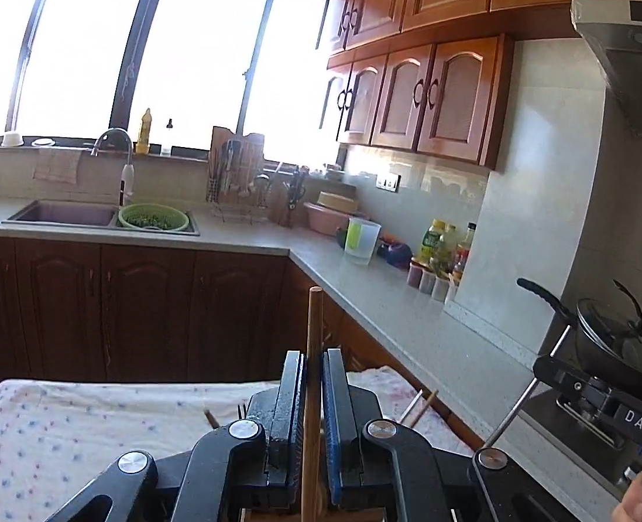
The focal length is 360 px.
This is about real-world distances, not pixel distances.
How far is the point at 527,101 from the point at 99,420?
1212 millimetres

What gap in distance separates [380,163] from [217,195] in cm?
86.9

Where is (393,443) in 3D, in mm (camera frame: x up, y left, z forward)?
(-41, -17, 73)

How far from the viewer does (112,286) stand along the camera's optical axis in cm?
116.0

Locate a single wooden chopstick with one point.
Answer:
[311,412]

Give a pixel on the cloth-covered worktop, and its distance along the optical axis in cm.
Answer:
(93,430), 40.9 cm

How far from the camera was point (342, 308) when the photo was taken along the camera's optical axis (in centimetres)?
102.2

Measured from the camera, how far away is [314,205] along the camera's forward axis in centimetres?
181.0

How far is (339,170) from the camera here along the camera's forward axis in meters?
2.110

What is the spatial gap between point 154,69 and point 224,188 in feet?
2.684

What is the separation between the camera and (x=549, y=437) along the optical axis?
1.674ft

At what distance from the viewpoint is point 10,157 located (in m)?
1.228

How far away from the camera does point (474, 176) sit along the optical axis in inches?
51.01

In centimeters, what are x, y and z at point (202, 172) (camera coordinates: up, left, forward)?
(44.1, 58.3, 169.1)

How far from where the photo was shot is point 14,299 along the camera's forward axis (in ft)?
3.232

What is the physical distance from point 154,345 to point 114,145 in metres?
0.980

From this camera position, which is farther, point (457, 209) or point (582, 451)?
point (457, 209)

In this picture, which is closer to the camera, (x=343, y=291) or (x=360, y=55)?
(x=343, y=291)
